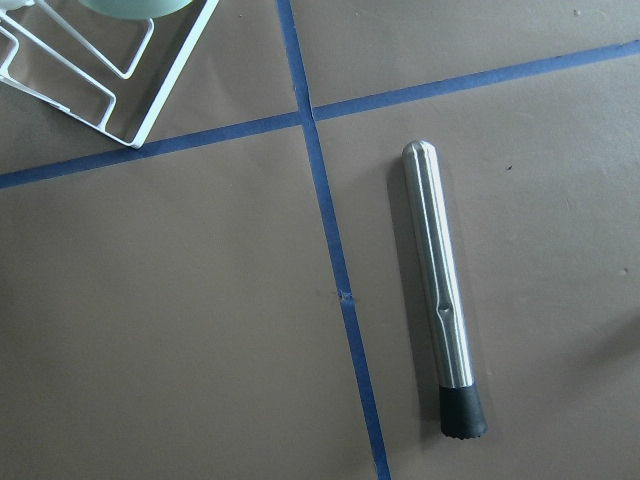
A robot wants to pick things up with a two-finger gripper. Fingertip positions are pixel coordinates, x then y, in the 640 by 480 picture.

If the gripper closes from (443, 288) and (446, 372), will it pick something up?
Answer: No

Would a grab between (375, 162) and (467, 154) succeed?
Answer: No

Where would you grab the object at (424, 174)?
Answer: [[407, 290], [468, 280]]

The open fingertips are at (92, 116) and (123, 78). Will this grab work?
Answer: No

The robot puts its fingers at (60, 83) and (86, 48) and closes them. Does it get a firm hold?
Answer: Yes

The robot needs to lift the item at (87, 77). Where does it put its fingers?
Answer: [[63, 83], [86, 52]]

